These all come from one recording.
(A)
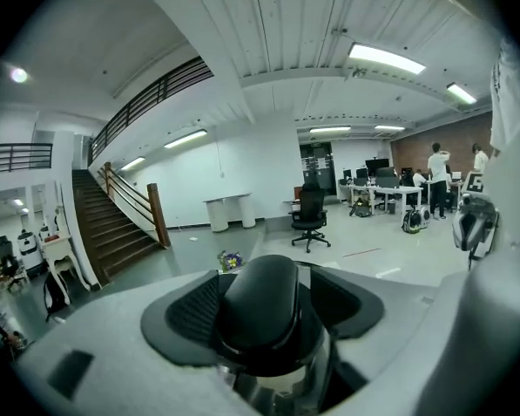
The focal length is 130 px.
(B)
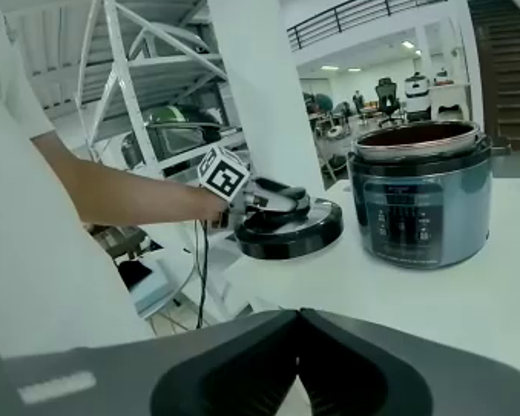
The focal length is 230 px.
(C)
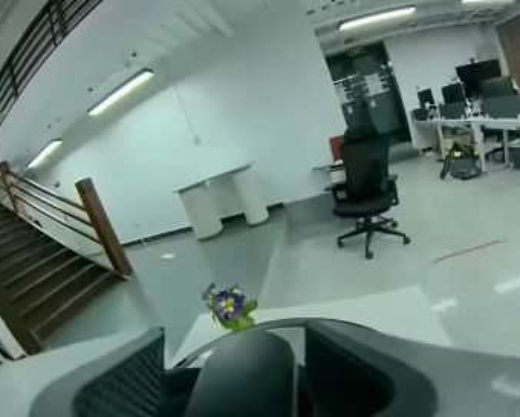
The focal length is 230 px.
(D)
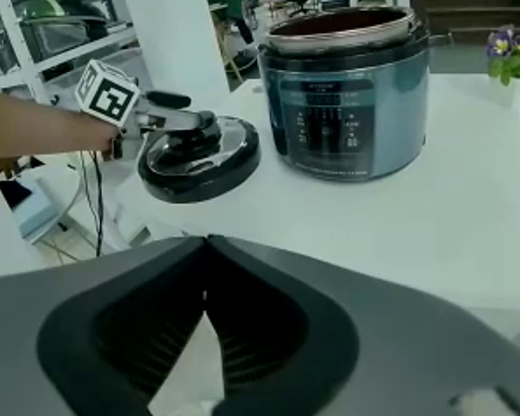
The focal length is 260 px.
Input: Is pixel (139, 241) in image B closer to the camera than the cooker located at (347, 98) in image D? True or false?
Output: false
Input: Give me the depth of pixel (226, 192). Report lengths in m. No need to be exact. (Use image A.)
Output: ~3.2 metres
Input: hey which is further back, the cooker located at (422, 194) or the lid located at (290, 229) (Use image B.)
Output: the lid
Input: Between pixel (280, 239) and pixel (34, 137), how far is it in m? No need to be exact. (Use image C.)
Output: ~4.4 metres
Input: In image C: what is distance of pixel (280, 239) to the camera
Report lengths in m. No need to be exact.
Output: ~2.4 metres
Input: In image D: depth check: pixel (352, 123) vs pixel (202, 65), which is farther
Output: pixel (202, 65)
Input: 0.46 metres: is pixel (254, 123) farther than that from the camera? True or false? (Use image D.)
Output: true
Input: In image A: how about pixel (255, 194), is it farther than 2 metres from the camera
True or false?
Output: true
